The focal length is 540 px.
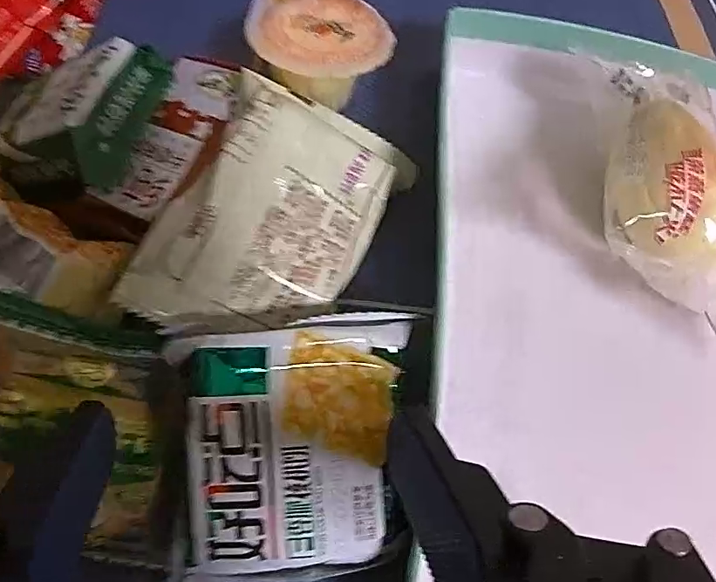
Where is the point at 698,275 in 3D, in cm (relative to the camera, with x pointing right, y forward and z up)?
(9.6, 12.9, 0.3)

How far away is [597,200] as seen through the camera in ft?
0.580

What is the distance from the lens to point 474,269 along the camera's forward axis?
16.6 centimetres

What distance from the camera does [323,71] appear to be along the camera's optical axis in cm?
15.2

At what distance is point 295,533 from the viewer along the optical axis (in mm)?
118

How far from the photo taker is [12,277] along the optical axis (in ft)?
0.427

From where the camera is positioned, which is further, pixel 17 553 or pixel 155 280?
pixel 155 280

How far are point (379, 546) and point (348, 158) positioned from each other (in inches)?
4.27

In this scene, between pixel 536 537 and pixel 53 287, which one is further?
pixel 53 287

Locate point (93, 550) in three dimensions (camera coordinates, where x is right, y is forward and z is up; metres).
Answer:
(-0.071, 0.127, -0.076)

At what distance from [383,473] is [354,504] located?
1.0cm

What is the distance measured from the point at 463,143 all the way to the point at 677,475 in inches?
5.30

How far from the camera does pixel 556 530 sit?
3.04 inches

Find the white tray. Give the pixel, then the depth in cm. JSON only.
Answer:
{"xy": [543, 396], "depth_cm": 15.4}

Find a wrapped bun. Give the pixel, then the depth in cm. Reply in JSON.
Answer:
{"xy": [674, 204], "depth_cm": 12.0}

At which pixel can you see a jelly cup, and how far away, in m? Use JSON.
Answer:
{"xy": [321, 38], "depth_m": 0.157}

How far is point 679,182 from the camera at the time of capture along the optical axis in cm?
12.2

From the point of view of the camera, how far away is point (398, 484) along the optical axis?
0.109m

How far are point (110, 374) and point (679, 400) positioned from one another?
0.175 m

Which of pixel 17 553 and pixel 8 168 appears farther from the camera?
pixel 8 168
